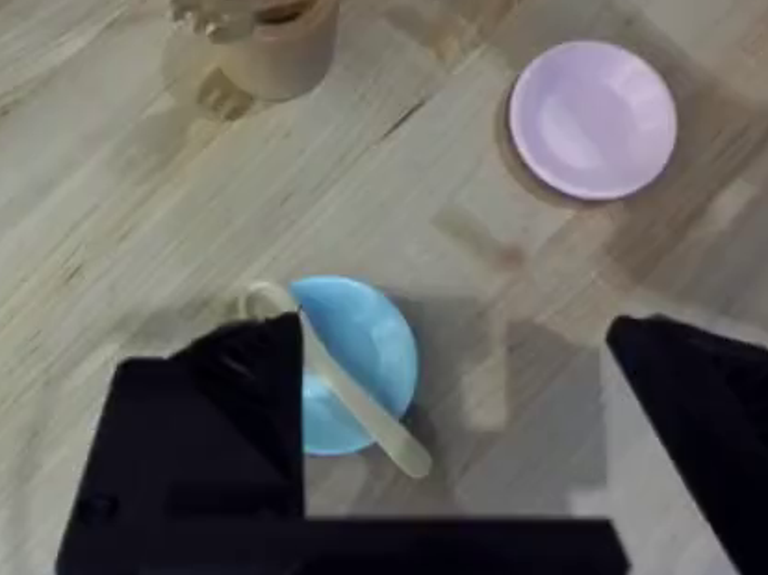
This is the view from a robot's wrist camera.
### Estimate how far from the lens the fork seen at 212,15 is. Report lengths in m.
0.277 m, roughly.

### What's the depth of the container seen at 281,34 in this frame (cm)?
27.6 cm from the camera.

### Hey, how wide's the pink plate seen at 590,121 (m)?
Close to 0.080 m.

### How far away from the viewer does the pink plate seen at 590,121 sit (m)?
About 0.328 m from the camera.

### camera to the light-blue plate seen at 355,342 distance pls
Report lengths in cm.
The light-blue plate seen at 355,342 sits about 30.6 cm away.

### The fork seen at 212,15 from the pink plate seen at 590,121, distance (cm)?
My estimate is 18.7 cm.

